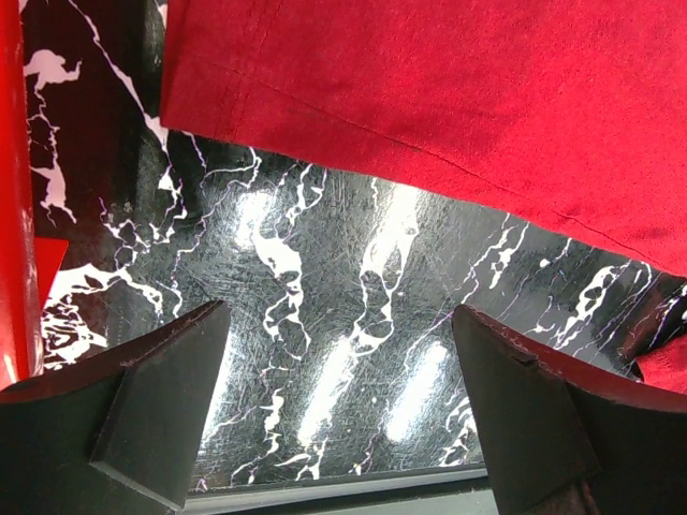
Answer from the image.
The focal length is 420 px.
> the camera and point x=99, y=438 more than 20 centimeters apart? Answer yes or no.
No.
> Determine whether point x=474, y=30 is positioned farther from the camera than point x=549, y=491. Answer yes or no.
Yes.
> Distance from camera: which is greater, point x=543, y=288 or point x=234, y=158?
Point x=543, y=288.
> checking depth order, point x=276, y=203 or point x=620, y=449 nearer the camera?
Point x=620, y=449.
